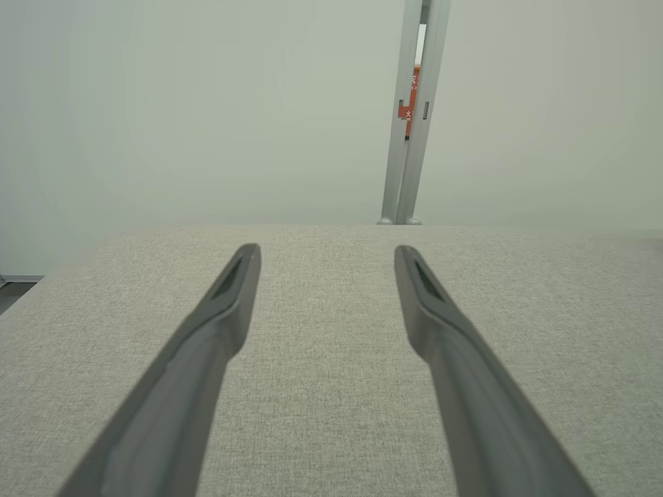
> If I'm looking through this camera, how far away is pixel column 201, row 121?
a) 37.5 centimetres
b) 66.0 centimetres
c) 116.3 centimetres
b) 66.0 centimetres
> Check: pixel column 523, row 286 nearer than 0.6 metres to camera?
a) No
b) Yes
b) Yes
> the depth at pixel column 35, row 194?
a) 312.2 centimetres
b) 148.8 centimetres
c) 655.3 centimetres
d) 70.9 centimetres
d) 70.9 centimetres
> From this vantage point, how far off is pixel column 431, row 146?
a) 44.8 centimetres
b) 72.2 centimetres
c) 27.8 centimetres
b) 72.2 centimetres
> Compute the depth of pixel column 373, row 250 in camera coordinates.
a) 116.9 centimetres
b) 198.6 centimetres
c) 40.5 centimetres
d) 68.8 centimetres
c) 40.5 centimetres
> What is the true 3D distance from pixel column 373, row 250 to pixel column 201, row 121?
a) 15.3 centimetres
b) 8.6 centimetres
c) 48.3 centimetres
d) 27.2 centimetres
c) 48.3 centimetres
